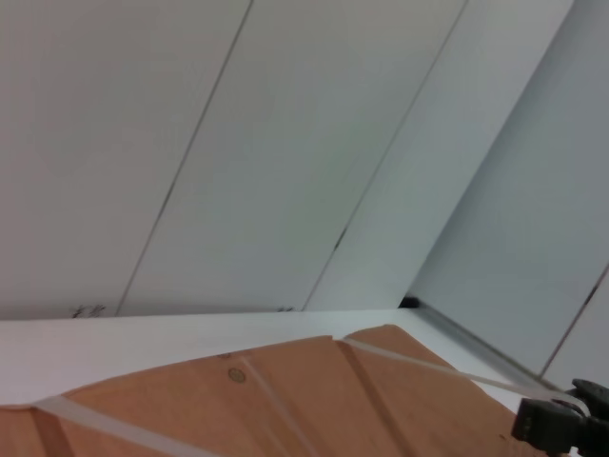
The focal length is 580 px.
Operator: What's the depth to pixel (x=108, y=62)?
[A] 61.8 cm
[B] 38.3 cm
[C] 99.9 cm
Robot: [A]
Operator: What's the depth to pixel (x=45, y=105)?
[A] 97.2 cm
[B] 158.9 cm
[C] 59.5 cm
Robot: [C]
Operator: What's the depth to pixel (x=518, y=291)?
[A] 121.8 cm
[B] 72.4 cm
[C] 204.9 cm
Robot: [A]
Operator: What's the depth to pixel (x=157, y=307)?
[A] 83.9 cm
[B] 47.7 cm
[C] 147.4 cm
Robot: [A]
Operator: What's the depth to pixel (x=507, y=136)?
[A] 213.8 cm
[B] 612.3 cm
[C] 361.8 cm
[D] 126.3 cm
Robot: [D]
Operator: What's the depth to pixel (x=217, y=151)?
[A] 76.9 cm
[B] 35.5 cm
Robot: [A]
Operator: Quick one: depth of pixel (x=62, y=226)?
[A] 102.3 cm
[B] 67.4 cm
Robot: [B]
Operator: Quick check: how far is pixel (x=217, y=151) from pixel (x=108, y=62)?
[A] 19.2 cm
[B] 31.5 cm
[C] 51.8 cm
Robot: [A]
